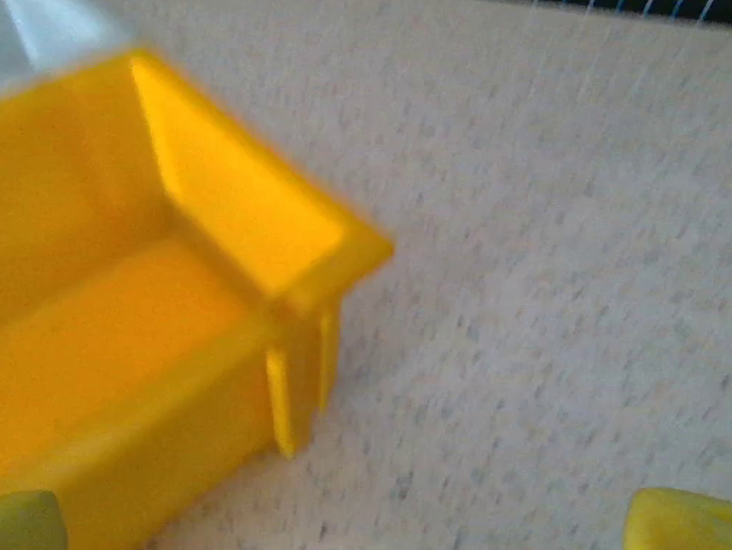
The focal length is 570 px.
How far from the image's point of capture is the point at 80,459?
10.1cm

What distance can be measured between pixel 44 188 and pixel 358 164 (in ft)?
0.465

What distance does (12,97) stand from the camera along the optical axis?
0.538ft

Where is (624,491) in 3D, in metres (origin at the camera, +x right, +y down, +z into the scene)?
(0.084, 0.071, 0.184)

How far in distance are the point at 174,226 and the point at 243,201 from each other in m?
0.070

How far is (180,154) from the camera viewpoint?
189 mm

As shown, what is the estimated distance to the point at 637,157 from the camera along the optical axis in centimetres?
29.6

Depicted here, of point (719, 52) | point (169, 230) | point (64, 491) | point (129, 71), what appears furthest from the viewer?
point (719, 52)

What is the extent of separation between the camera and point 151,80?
17.6 centimetres

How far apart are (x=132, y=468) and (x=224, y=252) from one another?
0.326 feet

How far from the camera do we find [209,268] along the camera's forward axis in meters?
0.224

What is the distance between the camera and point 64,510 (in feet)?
0.349

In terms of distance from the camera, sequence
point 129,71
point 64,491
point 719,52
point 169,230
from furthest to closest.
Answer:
point 719,52 → point 169,230 → point 129,71 → point 64,491

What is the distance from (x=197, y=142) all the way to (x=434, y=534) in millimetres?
142

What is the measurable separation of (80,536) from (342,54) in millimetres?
293

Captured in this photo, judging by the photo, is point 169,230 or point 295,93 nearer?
point 169,230

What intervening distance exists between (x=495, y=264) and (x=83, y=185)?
16.3 centimetres

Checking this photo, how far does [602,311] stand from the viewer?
0.231 metres

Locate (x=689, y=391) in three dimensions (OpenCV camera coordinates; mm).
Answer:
(118, 43, 210)

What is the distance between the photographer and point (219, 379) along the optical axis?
11.6 centimetres

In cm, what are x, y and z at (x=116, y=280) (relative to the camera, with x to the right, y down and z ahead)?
(-9.8, 0.2, 21.8)

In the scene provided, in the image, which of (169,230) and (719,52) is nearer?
(169,230)

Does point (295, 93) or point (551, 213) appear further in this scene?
point (295, 93)
